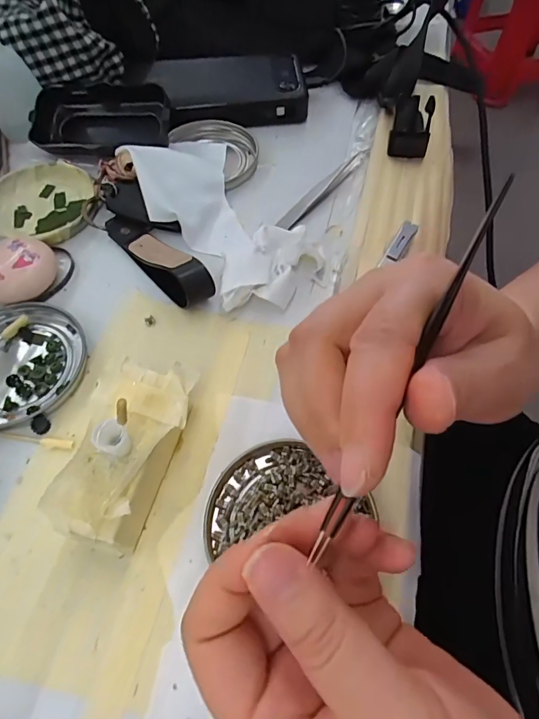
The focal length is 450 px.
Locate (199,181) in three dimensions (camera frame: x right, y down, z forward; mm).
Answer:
(-51, -131, 321)

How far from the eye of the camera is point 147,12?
1.252 ft

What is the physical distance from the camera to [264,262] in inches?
10.97

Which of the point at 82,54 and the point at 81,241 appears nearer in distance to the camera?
the point at 81,241

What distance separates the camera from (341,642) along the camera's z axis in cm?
12.0

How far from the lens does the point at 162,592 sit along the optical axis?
0.680 feet

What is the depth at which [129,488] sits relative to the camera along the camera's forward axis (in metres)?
0.198

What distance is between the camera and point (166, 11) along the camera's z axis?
391mm

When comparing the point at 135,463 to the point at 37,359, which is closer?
the point at 135,463

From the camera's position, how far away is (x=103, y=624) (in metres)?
0.205

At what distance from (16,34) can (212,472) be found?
35.9 centimetres

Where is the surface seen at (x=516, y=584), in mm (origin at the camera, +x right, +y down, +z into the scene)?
(149, 135, 275)

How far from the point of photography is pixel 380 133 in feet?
1.138

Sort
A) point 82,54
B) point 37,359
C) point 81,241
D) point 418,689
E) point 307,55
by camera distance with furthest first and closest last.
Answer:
point 307,55 > point 82,54 > point 81,241 > point 37,359 > point 418,689

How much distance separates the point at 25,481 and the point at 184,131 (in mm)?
293

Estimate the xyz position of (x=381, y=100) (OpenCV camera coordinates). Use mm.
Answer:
(98, -226, 375)

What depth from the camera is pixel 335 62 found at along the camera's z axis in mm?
399

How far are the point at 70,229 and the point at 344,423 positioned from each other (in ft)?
0.880

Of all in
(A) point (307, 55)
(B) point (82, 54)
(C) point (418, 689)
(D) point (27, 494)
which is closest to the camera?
(C) point (418, 689)

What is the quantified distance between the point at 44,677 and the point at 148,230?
250 mm

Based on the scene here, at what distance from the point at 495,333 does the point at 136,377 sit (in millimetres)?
162

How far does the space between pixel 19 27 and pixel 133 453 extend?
1.118 feet
